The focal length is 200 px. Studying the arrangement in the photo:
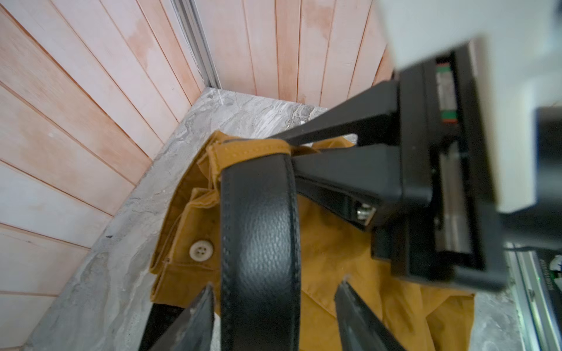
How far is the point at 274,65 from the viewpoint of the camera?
0.49 meters

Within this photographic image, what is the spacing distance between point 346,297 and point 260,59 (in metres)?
0.53

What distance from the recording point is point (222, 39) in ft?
1.55

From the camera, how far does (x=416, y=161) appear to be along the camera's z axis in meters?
0.07

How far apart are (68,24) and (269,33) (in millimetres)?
336

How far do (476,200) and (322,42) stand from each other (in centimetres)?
46.2

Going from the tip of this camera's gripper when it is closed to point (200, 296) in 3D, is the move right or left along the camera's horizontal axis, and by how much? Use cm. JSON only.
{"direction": "left", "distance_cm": 3.1}

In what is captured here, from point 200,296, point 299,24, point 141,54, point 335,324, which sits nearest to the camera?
point 200,296

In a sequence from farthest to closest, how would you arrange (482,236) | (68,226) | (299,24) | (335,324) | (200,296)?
(299,24) → (68,226) → (335,324) → (200,296) → (482,236)

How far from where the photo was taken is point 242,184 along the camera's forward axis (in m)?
0.09

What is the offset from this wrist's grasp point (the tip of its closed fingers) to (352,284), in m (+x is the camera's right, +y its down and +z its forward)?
(0.057, 0.023, 0.051)

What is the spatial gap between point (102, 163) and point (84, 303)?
0.730 ft

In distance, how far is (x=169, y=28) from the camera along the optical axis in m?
0.42

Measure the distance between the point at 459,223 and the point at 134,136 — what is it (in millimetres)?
490

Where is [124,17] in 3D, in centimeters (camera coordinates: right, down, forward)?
(-25.9, -26.0, 33.7)

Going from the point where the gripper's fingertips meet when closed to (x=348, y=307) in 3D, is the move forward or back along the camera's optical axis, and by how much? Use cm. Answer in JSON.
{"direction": "back", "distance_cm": 1.7}

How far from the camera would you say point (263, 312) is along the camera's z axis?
3.04 inches

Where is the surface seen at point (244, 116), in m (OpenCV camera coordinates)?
(-0.082, -0.152, 0.509)

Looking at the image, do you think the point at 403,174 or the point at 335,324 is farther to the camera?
the point at 335,324

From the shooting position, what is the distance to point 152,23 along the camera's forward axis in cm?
38.4

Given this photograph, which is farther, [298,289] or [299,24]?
[299,24]

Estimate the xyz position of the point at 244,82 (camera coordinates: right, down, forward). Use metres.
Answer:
(-0.089, -0.256, 0.551)

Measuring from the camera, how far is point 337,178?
3.42 inches

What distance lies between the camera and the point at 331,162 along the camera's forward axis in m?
0.09

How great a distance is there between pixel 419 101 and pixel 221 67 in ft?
1.83

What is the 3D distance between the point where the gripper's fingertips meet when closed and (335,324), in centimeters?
7.9

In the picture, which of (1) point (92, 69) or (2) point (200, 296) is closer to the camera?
(2) point (200, 296)
